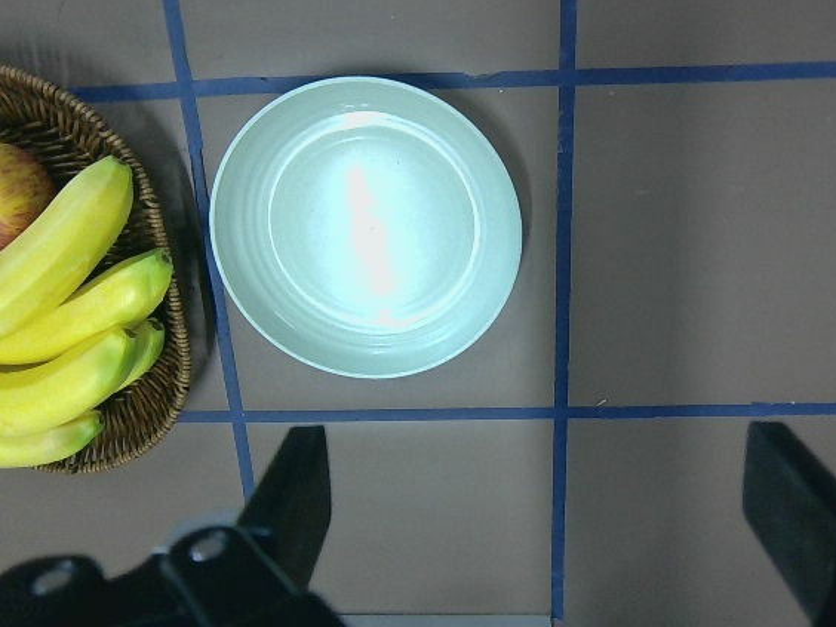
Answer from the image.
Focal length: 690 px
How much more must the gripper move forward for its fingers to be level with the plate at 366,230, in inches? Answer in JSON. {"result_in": 11.8}
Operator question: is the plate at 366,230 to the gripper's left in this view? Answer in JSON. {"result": true}
